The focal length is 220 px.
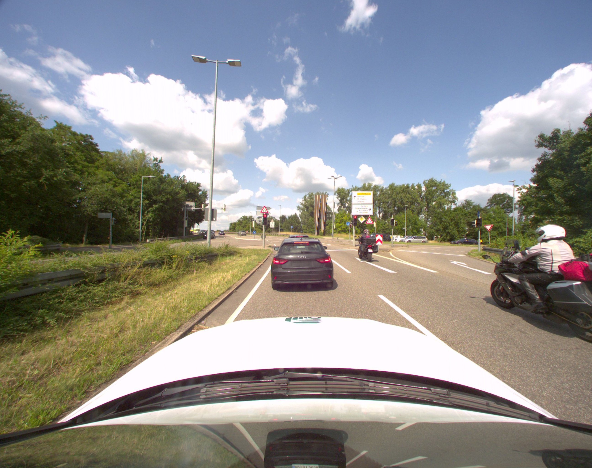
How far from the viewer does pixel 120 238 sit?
26.4 m

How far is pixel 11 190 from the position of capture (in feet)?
47.9

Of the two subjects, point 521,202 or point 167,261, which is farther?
point 521,202

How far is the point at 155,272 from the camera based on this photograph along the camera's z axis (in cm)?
556

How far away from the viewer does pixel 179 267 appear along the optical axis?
6835 millimetres

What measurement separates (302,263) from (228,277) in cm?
279

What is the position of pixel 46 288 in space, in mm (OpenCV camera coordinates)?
(-4139, 893, 3613)

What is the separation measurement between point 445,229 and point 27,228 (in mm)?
91270

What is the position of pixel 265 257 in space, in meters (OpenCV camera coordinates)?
(-2.11, 1.50, 13.58)

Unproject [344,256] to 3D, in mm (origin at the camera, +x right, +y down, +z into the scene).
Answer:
(2803, 1513, 14131)

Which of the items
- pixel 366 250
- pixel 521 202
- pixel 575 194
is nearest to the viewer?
pixel 366 250

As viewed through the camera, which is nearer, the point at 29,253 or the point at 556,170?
the point at 29,253

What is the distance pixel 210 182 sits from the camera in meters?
11.1

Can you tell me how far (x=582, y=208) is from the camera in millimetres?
16577

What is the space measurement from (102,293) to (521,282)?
747 cm

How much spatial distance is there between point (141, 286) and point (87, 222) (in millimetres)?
25817

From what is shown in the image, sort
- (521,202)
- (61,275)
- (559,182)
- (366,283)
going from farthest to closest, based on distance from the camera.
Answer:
(521,202), (559,182), (366,283), (61,275)

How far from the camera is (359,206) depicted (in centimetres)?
2349

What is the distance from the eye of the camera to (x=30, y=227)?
14.6 meters

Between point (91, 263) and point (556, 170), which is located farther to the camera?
point (556, 170)

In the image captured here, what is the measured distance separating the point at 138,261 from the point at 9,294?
2.66 m

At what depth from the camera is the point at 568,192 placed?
16990 millimetres

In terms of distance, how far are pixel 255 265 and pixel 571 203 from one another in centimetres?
2492
